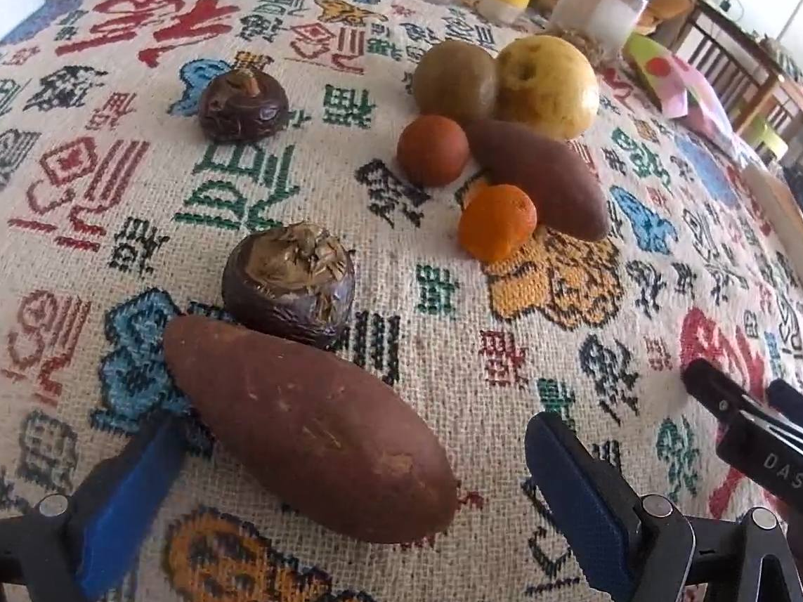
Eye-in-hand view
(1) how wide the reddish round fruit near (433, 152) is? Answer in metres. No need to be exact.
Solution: approximately 0.03 m
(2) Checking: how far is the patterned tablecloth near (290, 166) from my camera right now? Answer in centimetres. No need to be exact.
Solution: approximately 18 cm
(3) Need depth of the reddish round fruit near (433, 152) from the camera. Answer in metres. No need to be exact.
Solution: approximately 0.17 m
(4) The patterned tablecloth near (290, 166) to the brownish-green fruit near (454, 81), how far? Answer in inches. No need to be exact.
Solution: approximately 4 in
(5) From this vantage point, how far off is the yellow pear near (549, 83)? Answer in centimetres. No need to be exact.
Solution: approximately 19 cm
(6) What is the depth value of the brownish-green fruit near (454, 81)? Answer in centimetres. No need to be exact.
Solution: approximately 19 cm
